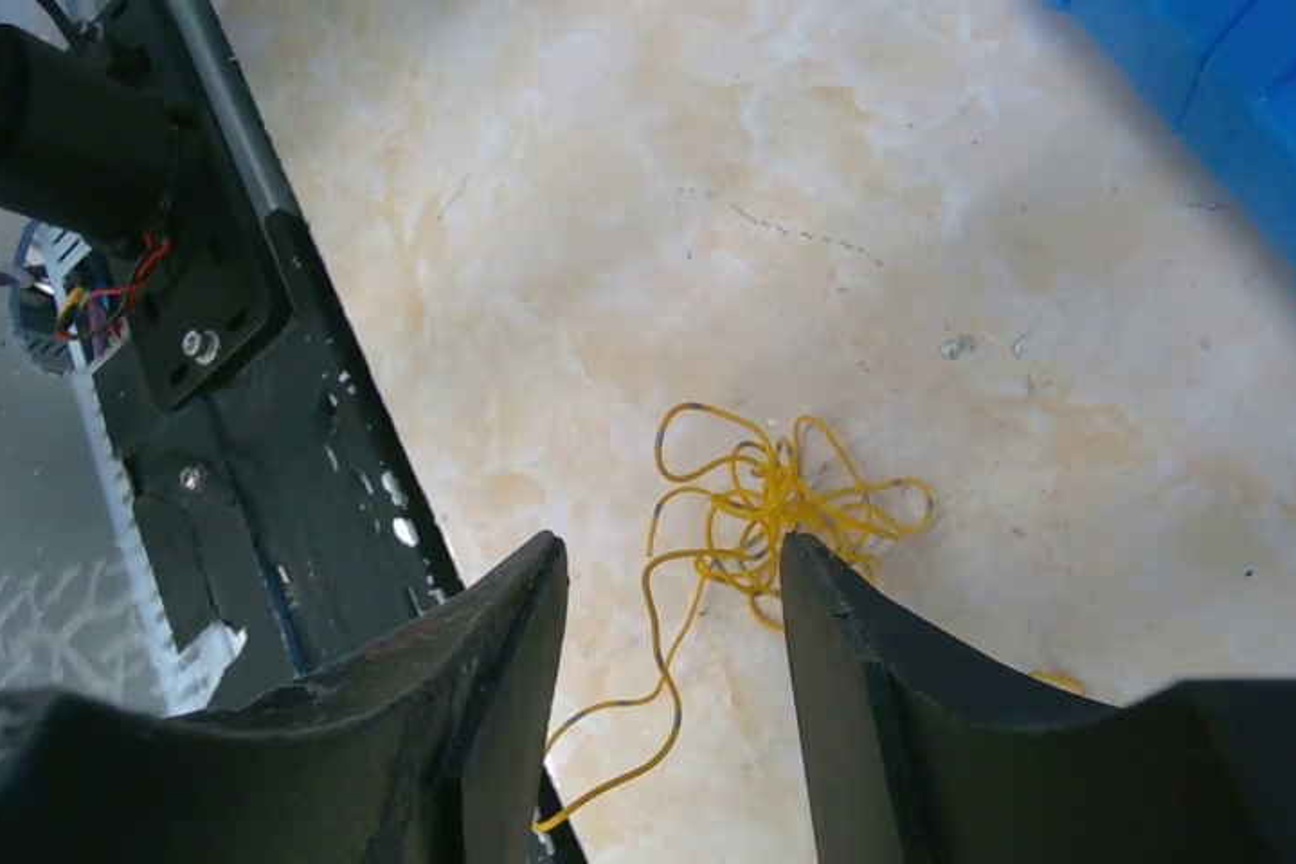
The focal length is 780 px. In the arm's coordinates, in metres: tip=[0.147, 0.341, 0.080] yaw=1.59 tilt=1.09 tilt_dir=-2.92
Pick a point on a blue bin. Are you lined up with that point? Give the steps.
Blue bin: at (1277, 80)
Going straight down, the gripper lands at: (773, 555)
Error right in the image ≈ 0.107 m
Error up in the image ≈ 0.077 m
Image right, in the arm's axes = (cos(yaw), sin(yaw)) = (cos(1.59), sin(1.59)) = (-0.019, 1.000)
Image up, in the arm's axes = (-sin(yaw), cos(yaw)) = (-1.000, -0.019)
Move = error right * image right + error up * image up = 0.107 * (-0.019, 1.000) + 0.077 * (-1.000, -0.019) = (-0.079, 0.106) m
Goal = tip + move = (0.147, 0.341) + (-0.079, 0.106) = (0.068, 0.447) m
Distance to move = sqrt((-0.079)^2 + 0.106^2) = 0.132 m
Lined up (within 0.02 m)? 0.132 >= 0.02, so no
